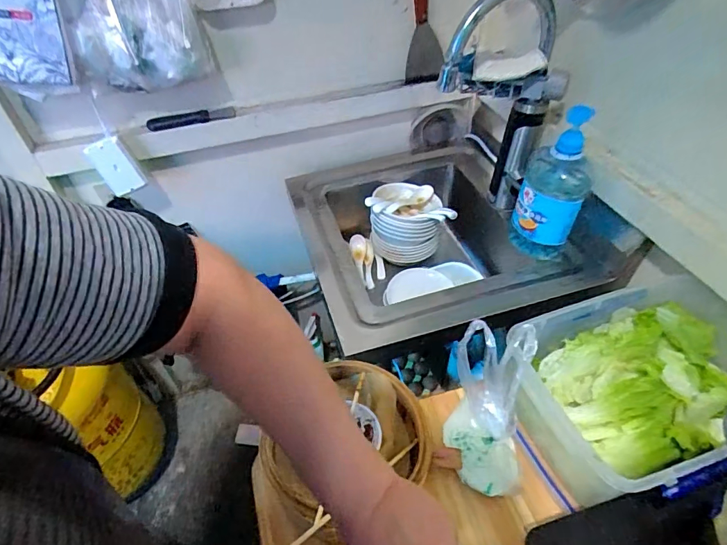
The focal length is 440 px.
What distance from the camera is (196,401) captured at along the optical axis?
1398mm

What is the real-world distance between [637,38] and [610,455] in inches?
23.01

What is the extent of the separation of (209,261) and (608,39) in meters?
0.740

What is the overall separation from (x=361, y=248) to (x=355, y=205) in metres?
0.115

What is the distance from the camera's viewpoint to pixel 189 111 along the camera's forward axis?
2.717ft

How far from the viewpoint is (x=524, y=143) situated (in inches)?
32.23

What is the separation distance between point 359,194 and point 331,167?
0.147 m

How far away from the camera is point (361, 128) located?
3.555ft

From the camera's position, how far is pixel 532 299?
734mm

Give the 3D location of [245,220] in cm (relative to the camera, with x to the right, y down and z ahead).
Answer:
(-29.6, -13.1, 109.4)

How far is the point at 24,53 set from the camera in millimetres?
586

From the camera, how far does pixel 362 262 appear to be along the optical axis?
106.2cm

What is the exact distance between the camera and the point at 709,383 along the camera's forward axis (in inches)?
23.29

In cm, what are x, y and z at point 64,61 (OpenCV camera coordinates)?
(-43.0, -30.4, 61.5)

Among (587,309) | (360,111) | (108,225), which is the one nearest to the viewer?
(108,225)

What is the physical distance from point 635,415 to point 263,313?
1.600 ft

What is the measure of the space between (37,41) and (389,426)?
0.700m

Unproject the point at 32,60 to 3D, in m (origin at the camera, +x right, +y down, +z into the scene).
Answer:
(-0.462, -0.296, 0.593)

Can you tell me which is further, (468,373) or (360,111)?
(360,111)

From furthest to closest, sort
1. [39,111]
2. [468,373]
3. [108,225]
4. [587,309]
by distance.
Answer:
[39,111], [587,309], [468,373], [108,225]

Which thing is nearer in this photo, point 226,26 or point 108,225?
point 108,225

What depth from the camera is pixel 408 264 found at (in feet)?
3.403

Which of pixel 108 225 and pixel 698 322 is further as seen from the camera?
pixel 698 322
